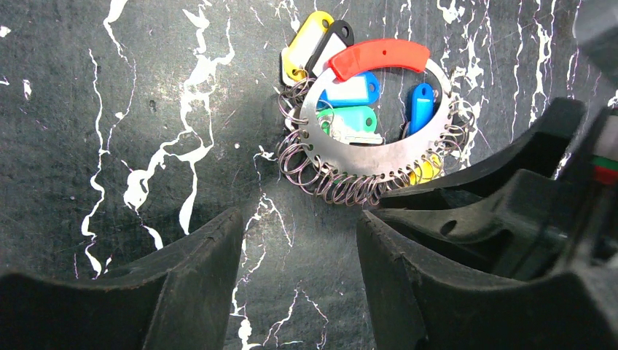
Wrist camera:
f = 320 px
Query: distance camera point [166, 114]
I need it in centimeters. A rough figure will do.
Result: Close to 17 centimeters.
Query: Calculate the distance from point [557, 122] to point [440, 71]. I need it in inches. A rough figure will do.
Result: roughly 5 inches
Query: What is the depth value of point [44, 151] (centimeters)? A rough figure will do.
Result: Around 15 centimeters.
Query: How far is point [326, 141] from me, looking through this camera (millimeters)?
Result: Looks like 194 millimeters.
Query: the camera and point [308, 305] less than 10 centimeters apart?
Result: No
